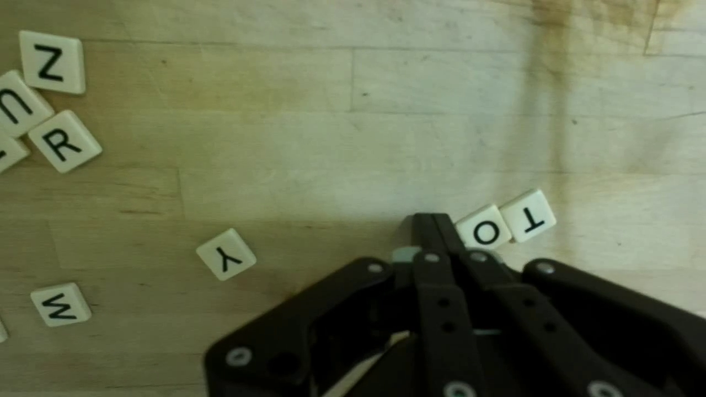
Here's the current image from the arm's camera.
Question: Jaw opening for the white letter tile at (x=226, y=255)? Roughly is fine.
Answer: 2 cm

